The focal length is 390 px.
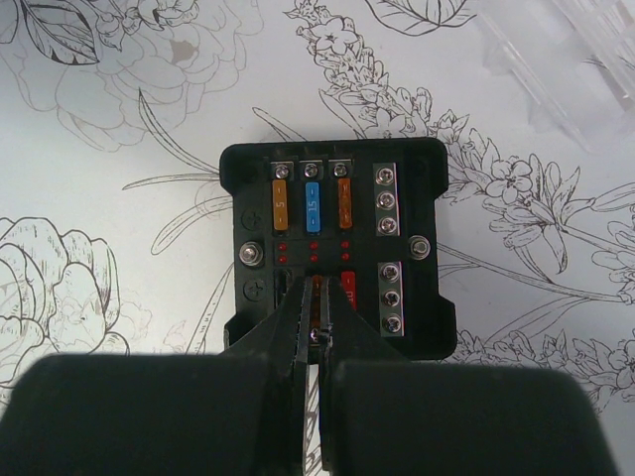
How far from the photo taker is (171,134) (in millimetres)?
184

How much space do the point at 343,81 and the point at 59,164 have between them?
141mm

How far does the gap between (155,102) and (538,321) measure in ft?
0.681

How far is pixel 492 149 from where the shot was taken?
183 mm

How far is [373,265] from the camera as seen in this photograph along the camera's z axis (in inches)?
6.06

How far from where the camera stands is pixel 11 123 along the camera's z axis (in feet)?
0.607

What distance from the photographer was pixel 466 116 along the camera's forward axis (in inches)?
7.23

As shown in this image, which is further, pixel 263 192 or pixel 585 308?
pixel 585 308

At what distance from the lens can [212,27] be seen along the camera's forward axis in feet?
0.612

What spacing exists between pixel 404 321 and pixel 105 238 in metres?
0.141

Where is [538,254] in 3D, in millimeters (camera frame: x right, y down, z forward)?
(101, 7, 181)

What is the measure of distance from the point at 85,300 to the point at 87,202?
0.152ft

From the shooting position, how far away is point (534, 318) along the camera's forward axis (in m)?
0.179

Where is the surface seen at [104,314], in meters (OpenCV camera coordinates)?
(-0.101, 0.035, 0.181)

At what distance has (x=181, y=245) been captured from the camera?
0.182m

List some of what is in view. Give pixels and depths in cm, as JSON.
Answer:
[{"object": "fuse box", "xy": [337, 249], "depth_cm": 15.4}, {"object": "thin orange fuse", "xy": [317, 297], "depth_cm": 12.1}]

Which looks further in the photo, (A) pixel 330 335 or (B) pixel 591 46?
(B) pixel 591 46
